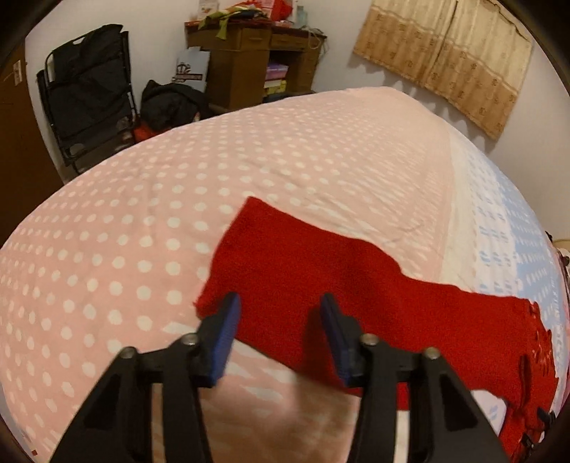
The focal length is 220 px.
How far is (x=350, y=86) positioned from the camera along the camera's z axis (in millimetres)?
1639

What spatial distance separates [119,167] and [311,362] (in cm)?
28.7

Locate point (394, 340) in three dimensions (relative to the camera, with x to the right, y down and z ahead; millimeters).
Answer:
(75, 62, 118)

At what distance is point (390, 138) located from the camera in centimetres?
35.2

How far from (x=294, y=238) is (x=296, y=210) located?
4.4cm

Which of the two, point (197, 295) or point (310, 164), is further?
point (310, 164)

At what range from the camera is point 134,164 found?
0.209 m

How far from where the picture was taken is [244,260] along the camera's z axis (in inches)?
5.68

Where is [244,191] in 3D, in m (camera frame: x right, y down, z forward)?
(-0.032, -0.050, 0.199)

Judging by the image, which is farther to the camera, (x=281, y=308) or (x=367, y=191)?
(x=367, y=191)

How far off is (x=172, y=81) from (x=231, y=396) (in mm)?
1821

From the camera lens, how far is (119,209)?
6.42 inches

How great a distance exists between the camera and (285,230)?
165 millimetres

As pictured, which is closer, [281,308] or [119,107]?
[281,308]

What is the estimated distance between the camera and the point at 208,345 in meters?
0.073

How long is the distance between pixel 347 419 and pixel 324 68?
246.0cm

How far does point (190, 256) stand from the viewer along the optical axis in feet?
0.497

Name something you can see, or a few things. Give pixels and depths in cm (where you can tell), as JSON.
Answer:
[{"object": "wooden desk", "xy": [249, 53]}, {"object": "black folding chair", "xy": [89, 89]}, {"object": "curtain", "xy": [445, 53]}, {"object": "bed", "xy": [143, 232], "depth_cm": 15.5}]
